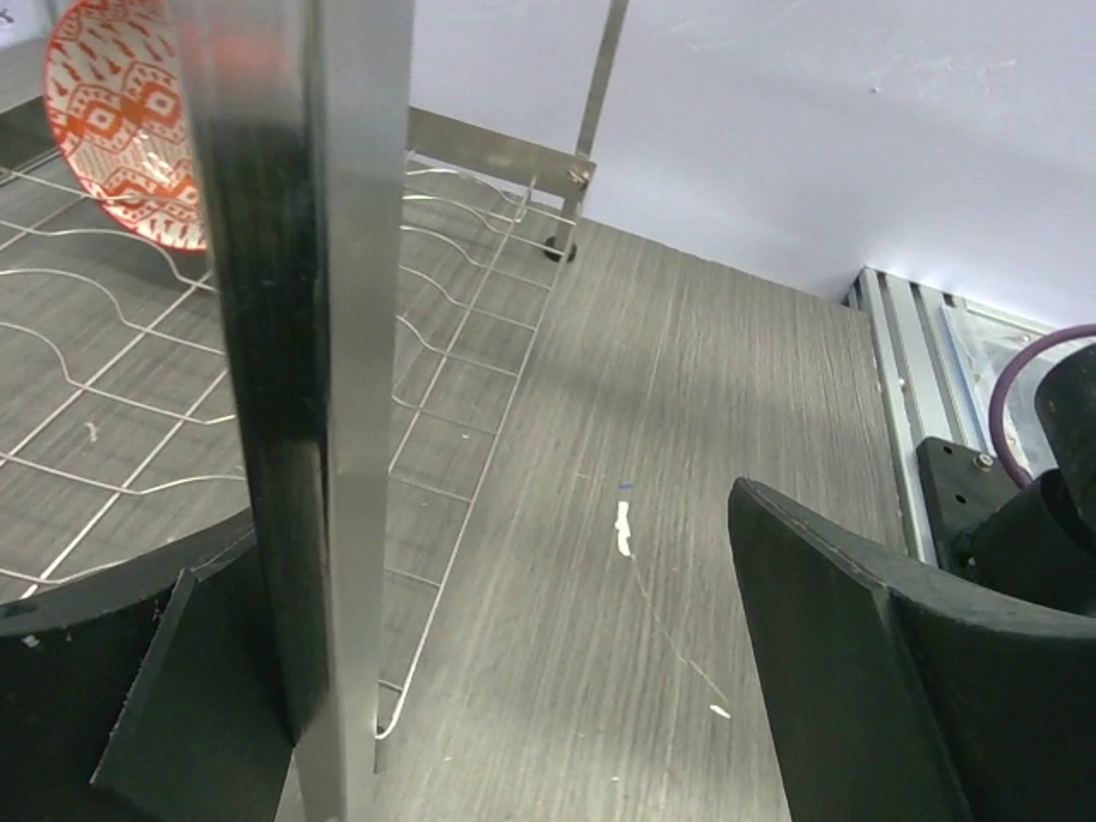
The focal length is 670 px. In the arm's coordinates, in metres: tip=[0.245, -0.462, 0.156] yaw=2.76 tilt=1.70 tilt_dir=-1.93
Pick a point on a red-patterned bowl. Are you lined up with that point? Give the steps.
Red-patterned bowl: pixel (112, 55)
Spot straight below the gripper: (460, 736)
Offset right in the picture ≈ -0.208 m
Offset up in the picture ≈ 0.252 m
Picture right, in the arm's axes = (cos(yaw), sin(yaw)) = (cos(2.76), sin(2.76)) = (-0.928, 0.372)
Picture up, in the arm's axes = (-sin(yaw), cos(yaw)) = (-0.372, -0.928)
Move = offset right · picture right + offset up · picture up = -0.208 · (-0.928, 0.372) + 0.252 · (-0.372, -0.928) = (0.099, -0.311) m
Goal = tip + move = (0.245, -0.462) + (0.099, -0.311) = (0.344, -0.773) m
Distance to move = √(0.099² + (-0.311)²) = 0.326 m
Lined up (within 0.02 m)? 0.326 ≥ 0.02, so no
